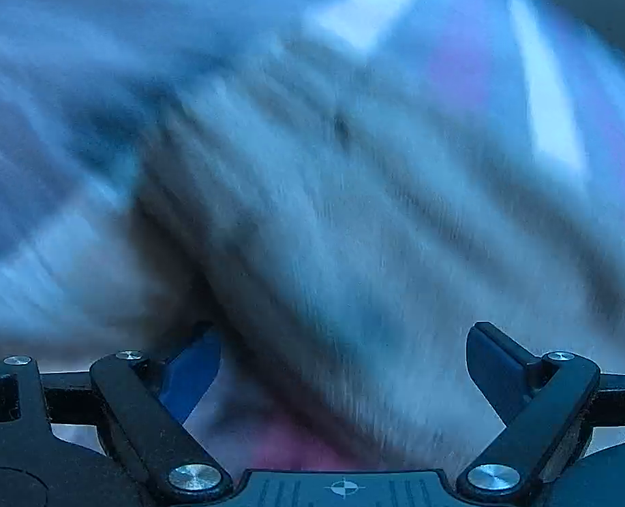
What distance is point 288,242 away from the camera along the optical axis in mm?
167

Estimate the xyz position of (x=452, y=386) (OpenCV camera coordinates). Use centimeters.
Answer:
(4.7, 4.6, 16.6)

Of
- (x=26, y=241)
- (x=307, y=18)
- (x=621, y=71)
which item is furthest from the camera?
(x=621, y=71)

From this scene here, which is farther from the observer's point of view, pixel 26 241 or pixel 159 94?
pixel 159 94

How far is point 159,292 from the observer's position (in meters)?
0.164

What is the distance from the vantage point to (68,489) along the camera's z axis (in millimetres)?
58

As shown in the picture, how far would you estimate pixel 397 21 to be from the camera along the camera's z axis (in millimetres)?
435

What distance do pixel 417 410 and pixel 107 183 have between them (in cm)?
13.5

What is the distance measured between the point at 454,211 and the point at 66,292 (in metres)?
0.163

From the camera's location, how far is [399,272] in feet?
0.621

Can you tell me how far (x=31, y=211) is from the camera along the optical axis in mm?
157

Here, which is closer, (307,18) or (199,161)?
(199,161)

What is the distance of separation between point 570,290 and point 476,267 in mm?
67

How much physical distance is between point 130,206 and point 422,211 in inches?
4.75

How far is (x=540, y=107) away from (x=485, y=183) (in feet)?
0.801

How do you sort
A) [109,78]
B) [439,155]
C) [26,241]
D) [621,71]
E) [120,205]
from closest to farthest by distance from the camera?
[26,241], [120,205], [109,78], [439,155], [621,71]

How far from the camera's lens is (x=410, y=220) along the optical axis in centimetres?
21.0

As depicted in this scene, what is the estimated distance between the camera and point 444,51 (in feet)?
1.425

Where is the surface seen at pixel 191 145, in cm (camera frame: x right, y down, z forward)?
(-4.2, -3.7, 17.1)

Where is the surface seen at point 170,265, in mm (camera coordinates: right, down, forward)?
(-49, 4, 172)

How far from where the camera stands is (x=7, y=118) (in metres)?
0.174

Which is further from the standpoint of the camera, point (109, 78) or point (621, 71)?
point (621, 71)

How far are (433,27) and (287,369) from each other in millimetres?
431
